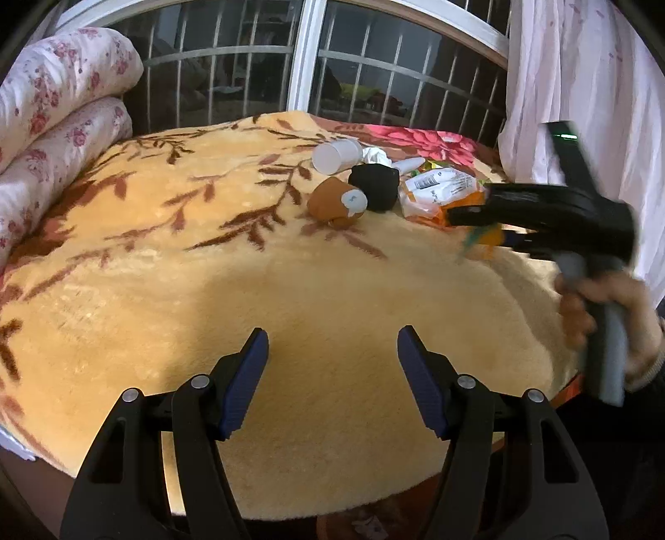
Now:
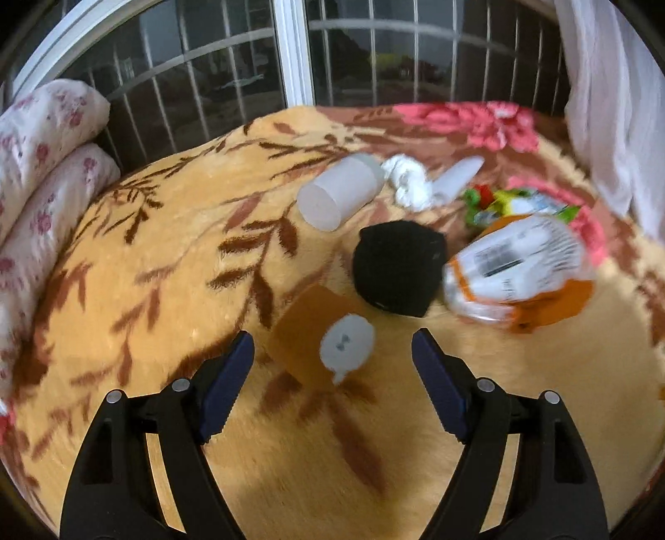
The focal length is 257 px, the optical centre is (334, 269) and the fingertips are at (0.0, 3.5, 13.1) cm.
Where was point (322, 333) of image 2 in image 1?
[342, 193]
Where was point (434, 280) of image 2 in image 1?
[393, 192]
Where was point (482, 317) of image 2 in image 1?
[420, 210]
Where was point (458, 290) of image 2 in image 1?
[406, 198]
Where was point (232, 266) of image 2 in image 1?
[271, 178]
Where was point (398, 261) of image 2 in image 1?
[375, 180]
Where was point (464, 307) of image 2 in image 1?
[409, 205]
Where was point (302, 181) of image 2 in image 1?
[306, 153]
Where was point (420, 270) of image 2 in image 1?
[386, 185]
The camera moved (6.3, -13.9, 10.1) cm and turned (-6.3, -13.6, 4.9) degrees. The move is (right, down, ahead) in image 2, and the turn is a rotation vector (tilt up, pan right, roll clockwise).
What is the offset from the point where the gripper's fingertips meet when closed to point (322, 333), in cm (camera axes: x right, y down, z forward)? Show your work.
Match in image 1: (342, 193)
Lens distortion: small
With the camera's turn undone = (342, 193) rotated by (6.3, 13.6, -4.9) degrees = (398, 155)
Parallax in y = 155 - 333 = -178 px
Pixels from centre = 155 - 269 = -114 px
Depth = (focal length * move down - pixels from centre * move ahead) / parallax = (257 * (-13.9) - (-114) * 10.1) / (-178) = (-3572.3 - (-1151.4)) / (-178) = -2420.9 / (-178) = 13.6 cm
Right of the camera = (x - centre x) * depth / focal length = (322 - 334) * 13.6 / 257 = -0.6 cm
Down from the camera = (y - centre y) * depth / focal length = (333 - 269) * 13.6 / 257 = 3.4 cm
From the fingertips = (right, down, depth) - fingertips = (-0.6, 3.4, 13.6) - (0.0, 3.5, 13.1) = (-0.6, -0.1, 0.5) cm
Between the fingers? maybe
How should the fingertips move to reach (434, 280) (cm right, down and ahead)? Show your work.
Match in image 1: (393, 192)
Lens distortion: too large to triangulate
Estimated depth ~ 15.1 cm
Right of the camera ~ 6.2 cm
Down from the camera ~ 0.7 cm
From the fingertips = (right, down, depth) - fingertips = (6.2, 0.7, 15.1) - (0.0, 3.5, 13.1) = (6.2, -2.8, 2.0) cm
Between the fingers? no
